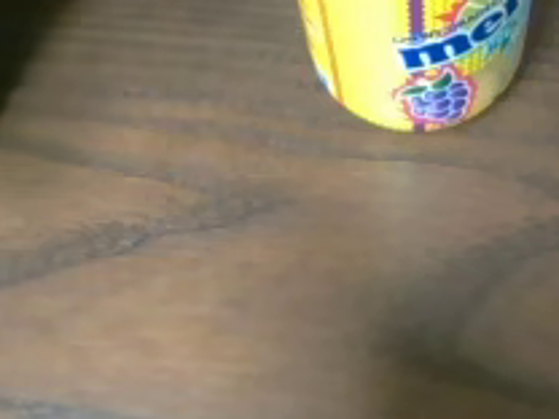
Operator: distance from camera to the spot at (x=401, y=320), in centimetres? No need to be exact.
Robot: 21cm
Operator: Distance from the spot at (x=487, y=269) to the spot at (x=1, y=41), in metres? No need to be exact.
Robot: 0.15m
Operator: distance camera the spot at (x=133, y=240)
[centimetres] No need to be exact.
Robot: 23cm
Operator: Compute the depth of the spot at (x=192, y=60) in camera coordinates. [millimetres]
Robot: 249mm
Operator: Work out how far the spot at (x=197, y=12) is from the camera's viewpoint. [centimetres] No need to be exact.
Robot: 26cm
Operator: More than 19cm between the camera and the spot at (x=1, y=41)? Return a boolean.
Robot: true
